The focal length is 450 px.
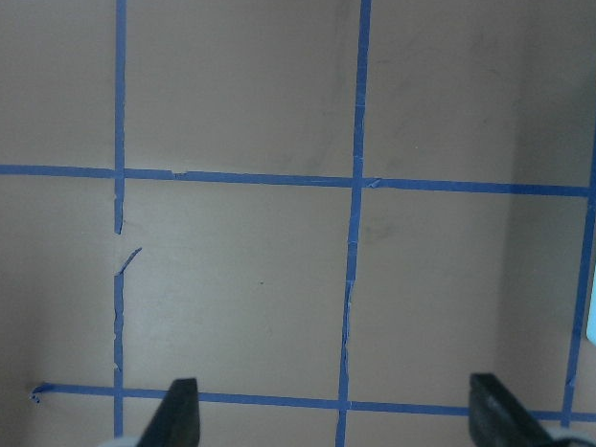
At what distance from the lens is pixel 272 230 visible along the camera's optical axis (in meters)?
0.466

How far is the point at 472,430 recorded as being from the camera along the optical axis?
14.3 centimetres

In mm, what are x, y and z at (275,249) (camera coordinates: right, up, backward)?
(-24, -27, -468)

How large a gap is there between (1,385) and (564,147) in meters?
0.656

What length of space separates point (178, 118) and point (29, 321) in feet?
0.911

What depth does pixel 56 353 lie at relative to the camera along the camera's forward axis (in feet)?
1.608

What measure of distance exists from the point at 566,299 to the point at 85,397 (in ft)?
1.741

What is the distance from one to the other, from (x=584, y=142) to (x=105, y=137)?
48.5 centimetres

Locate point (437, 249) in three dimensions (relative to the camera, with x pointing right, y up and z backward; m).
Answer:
(0.144, -0.027, -0.462)

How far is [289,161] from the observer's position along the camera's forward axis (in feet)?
1.498

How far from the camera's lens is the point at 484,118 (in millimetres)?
445

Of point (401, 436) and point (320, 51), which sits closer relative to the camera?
point (320, 51)

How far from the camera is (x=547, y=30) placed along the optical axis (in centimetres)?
43.2

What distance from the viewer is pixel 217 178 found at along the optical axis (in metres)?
0.461

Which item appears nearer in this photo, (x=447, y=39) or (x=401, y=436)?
(x=447, y=39)

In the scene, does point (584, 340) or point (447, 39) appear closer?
point (447, 39)

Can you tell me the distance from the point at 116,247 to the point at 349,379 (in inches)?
11.30

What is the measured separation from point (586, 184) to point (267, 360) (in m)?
0.377

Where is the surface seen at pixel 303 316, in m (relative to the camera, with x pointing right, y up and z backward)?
(0.006, -0.099, -0.475)

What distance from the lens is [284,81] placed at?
0.447 meters

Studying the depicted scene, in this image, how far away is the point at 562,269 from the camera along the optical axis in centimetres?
46.0
